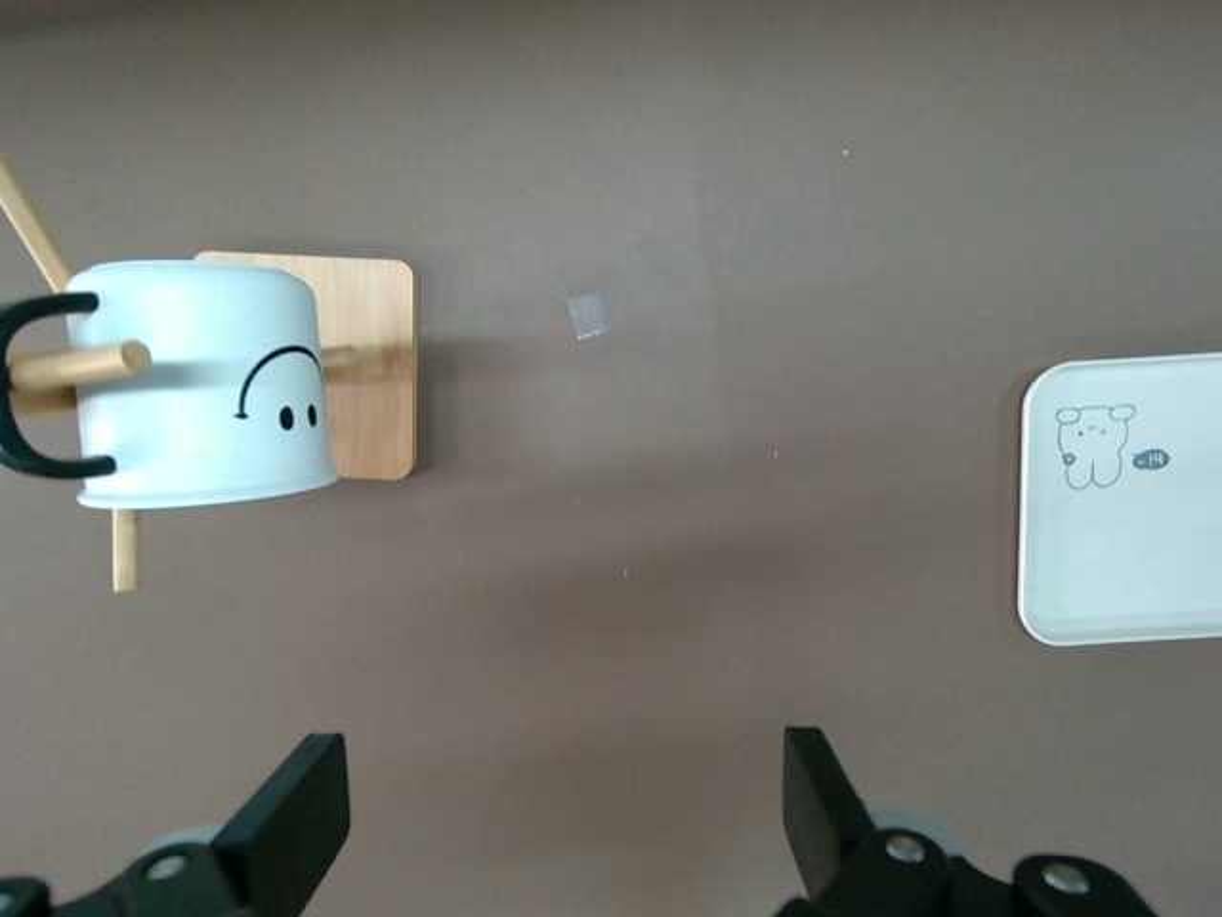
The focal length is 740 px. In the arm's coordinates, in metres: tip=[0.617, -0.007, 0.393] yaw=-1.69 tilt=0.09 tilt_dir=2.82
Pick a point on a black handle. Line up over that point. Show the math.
Black handle: pixel (20, 453)
Going straight down, the gripper lands at: (612, 458)
Error right in the image ~ -0.184 m
Error up in the image ~ 0.057 m
Image right, in the arm's axes = (cos(yaw), sin(yaw)) = (cos(-1.69), sin(-1.69)) = (-0.119, -0.993)
Image up, in the arm's axes = (-sin(yaw), cos(yaw)) = (0.993, -0.119)
Move = error right * image right + error up * image up = -0.184 * (-0.119, -0.993) + 0.057 * (0.993, -0.119) = (0.078, 0.176) m
Target = tip + move = (0.617, -0.007) + (0.078, 0.176) = (0.695, 0.169) m
Distance to move = sqrt(0.078**2 + 0.176**2) = 0.193 m
Already lined up (within 0.02 m)? 0.193 >= 0.02, so no
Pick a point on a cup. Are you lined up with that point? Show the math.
Cup: pixel (222, 421)
Going straight down, the gripper lands at: (612, 458)
Error right in the image ~ -0.131 m
Error up in the image ~ 0.063 m
Image right, in the arm's axes = (cos(yaw), sin(yaw)) = (cos(-1.69), sin(-1.69)) = (-0.119, -0.993)
Image up, in the arm's axes = (-sin(yaw), cos(yaw)) = (0.993, -0.119)
Move = error right * image right + error up * image up = -0.131 * (-0.119, -0.993) + 0.063 * (0.993, -0.119) = (0.078, 0.123) m
Target = tip + move = (0.617, -0.007) + (0.078, 0.123) = (0.695, 0.116) m
Distance to move = sqrt(0.078**2 + 0.123**2) = 0.146 m
Lined up (within 0.02 m)? 0.146 >= 0.02, so no
